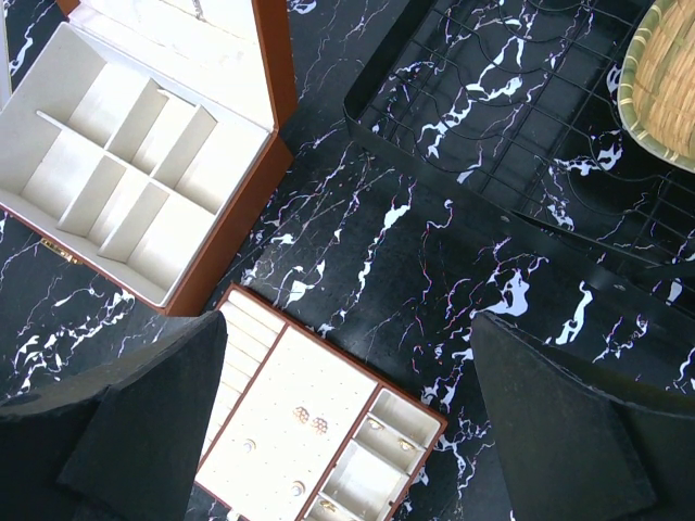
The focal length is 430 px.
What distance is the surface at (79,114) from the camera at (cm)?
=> 42.1 centimetres.
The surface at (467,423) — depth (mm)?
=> 355 millimetres.
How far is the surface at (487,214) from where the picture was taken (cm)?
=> 33.7 centimetres.
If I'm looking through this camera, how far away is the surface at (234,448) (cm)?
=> 34.8 centimetres.
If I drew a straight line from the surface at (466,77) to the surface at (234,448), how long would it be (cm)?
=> 38.7 centimetres.
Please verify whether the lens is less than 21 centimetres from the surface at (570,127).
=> No.
